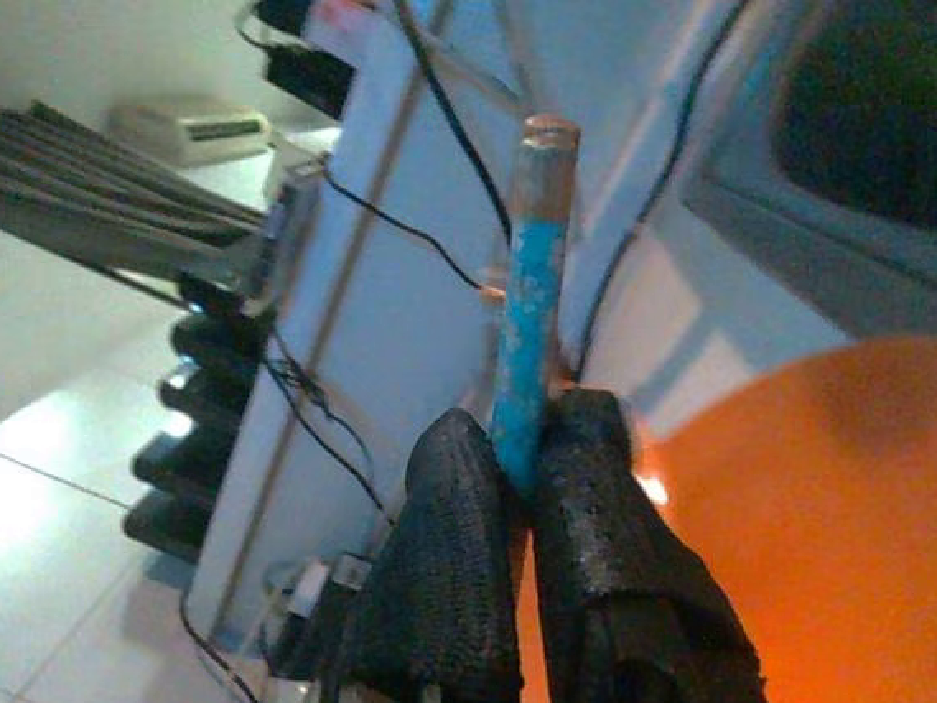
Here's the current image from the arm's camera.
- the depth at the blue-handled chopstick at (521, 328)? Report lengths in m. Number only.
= 0.087
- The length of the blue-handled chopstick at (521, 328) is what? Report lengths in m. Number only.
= 0.048
